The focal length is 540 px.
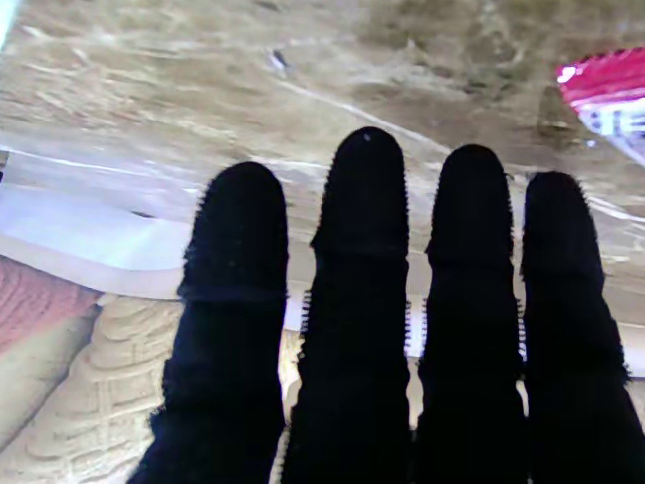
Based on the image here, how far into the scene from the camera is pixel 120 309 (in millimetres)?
556

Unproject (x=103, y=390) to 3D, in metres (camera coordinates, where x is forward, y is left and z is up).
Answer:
(0.510, 0.179, -0.125)

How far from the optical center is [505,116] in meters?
0.120

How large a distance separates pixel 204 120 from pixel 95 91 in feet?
0.107

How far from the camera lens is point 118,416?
492mm

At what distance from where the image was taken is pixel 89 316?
0.552 m

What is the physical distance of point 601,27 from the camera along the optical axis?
77 mm

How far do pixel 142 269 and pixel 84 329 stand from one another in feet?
0.231

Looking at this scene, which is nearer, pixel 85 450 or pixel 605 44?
pixel 605 44

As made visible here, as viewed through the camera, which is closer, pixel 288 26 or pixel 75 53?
pixel 288 26

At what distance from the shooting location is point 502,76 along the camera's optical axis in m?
0.102

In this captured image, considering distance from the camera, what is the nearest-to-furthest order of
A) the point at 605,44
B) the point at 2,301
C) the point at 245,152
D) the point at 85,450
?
the point at 605,44
the point at 245,152
the point at 85,450
the point at 2,301

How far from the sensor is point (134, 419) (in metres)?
0.488

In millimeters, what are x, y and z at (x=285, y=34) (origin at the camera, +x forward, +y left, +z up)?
(110, 7, 41)

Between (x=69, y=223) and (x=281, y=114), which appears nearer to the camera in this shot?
(x=281, y=114)

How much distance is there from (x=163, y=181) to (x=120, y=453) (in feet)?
0.817

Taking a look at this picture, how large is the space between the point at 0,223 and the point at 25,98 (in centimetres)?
39.4

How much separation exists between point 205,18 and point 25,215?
51.3 cm

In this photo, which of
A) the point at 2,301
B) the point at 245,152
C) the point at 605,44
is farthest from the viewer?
the point at 2,301

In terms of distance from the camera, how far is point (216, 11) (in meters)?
0.109

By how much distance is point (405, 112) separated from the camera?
13.5 centimetres

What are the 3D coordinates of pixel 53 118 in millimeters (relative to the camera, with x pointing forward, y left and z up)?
(241, 104, 50)

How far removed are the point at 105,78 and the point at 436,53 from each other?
0.109 metres
